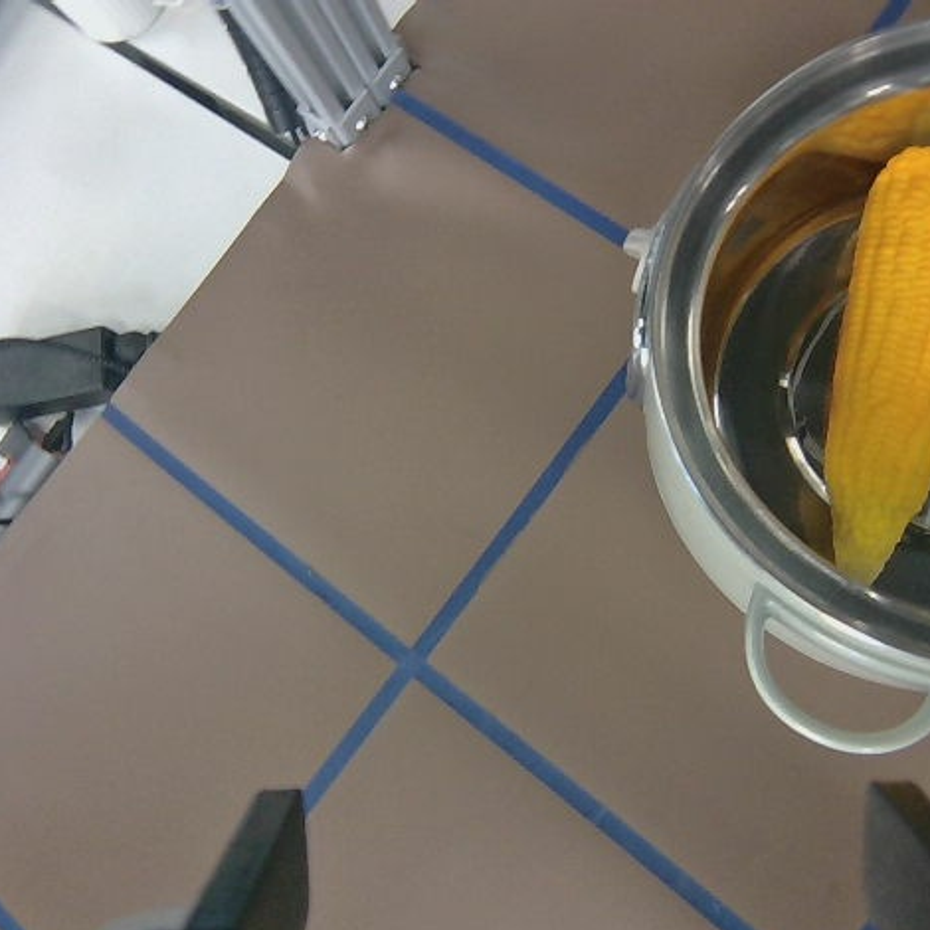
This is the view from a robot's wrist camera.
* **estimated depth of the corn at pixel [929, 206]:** 36.0 cm
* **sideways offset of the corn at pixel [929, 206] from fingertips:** right: 15.4 cm
